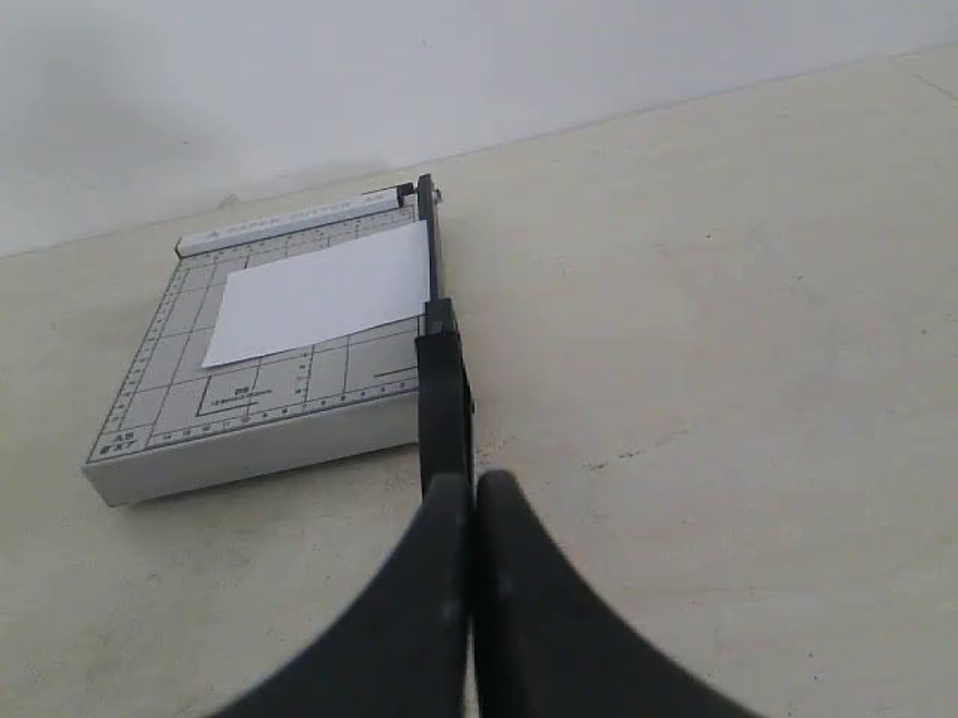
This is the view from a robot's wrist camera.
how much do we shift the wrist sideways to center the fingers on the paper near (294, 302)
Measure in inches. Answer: It comes to 4.2 inches left.
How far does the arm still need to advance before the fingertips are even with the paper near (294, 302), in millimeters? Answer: 323 millimeters along the approach axis.
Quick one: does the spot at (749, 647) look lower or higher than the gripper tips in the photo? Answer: The spot at (749, 647) is lower in the photo.
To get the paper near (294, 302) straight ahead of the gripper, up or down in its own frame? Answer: It's down in the gripper's frame.
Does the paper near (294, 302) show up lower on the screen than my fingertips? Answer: No.
